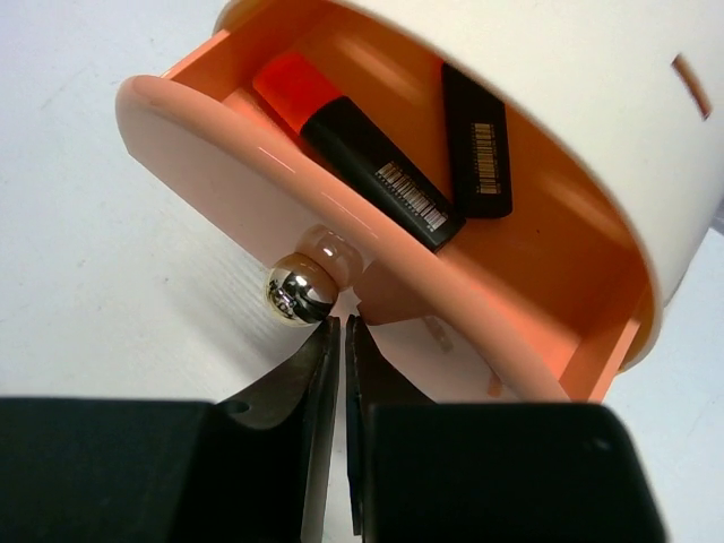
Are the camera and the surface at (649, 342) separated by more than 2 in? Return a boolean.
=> true
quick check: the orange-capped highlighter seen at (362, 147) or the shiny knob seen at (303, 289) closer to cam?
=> the shiny knob
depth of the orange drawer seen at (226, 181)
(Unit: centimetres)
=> about 12.9 cm
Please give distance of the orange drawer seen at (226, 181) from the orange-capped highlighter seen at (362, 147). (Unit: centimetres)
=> about 6.6 cm
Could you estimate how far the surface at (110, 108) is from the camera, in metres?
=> about 0.398 m
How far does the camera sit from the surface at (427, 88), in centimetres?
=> about 19.4 cm
